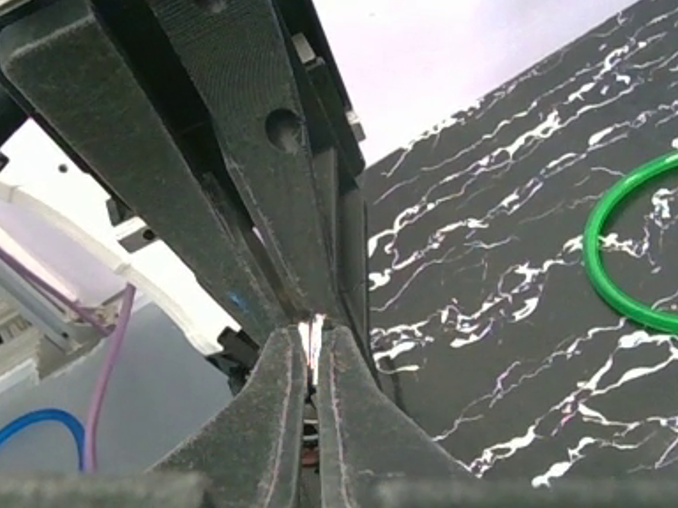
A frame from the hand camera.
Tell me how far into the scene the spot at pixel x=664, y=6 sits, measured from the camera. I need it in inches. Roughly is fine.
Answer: Its depth is about 31 inches.
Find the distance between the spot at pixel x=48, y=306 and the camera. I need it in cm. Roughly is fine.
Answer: 85 centimetres.
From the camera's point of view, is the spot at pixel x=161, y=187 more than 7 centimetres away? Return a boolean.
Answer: true
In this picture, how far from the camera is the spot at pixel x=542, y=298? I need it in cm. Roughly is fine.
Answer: About 61 centimetres from the camera.
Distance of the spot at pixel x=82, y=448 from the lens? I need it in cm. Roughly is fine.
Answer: The depth is 74 centimetres.
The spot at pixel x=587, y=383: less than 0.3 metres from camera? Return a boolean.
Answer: false
